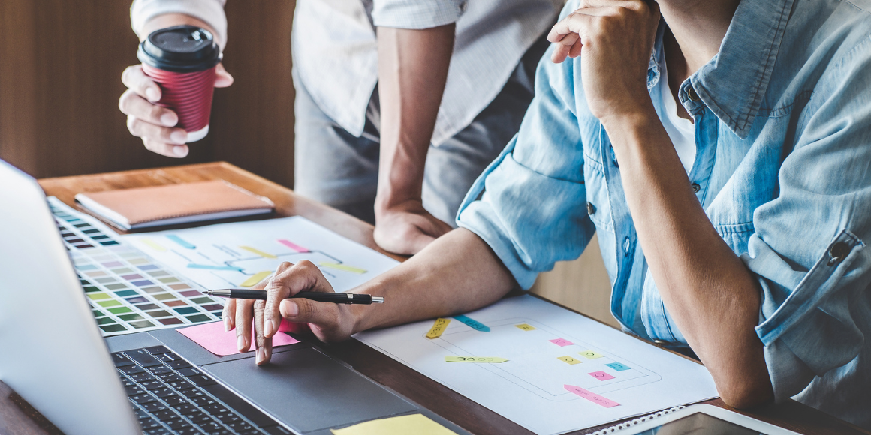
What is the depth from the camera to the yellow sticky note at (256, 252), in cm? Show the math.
Opposite edges: (240, 246), (275, 258)
Actual span parallel to the image plane ≈ 3.6 cm
Span in pixels = √((275 - 240)² + (258 - 246)²) = 37 px
Focal length ≈ 1750 px
Distance from the camera = focal length · actual span / span in pixels = 1750 · 3.6 / 37 = 170.3 cm
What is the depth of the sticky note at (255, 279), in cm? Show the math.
Opposite edges: (241, 286), (269, 270)
Actual span parallel to the image plane ≈ 3.0 cm
Span in pixels = √((269 - 241)² + (286 - 270)²) = 32 px
Distance from the camera = focal length · actual span / span in pixels = 1750 · 3.0 / 32 = 164.1 cm
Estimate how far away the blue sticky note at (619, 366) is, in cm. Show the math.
Opposite edges: (605, 364), (630, 367)
Actual span parallel to the image plane ≈ 2.2 cm
Span in pixels = √((630 - 605)² + (367 - 364)²) = 25 px
Distance from the camera = focal length · actual span / span in pixels = 1750 · 2.2 / 25 = 154.0 cm
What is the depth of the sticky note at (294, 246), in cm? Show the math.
Opposite edges: (279, 239), (308, 252)
Actual span parallel to the image plane ≈ 3.3 cm
Span in pixels = √((308 - 279)² + (252 - 239)²) = 32 px
Distance from the camera = focal length · actual span / span in pixels = 1750 · 3.3 / 32 = 180.5 cm
